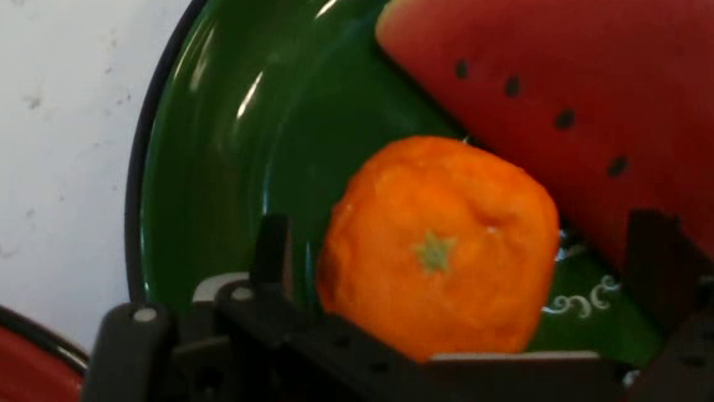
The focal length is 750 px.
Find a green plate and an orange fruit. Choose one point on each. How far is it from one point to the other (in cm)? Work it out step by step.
Green plate: at (275, 91), depth ≈ 23.6 cm
Orange fruit: at (435, 259), depth ≈ 17.6 cm
Gap across the image ≈ 5.7 cm
Depth gap = 23.6 - 17.6 = 6.0 cm
Distance = √(gap across the image² + depth gap²) = √(5.7² + 6.0²) = 8.3 cm
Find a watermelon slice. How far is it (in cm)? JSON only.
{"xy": [560, 37], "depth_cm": 20.5}
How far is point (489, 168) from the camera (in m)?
0.184
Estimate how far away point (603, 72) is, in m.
0.202
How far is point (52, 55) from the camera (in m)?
0.245
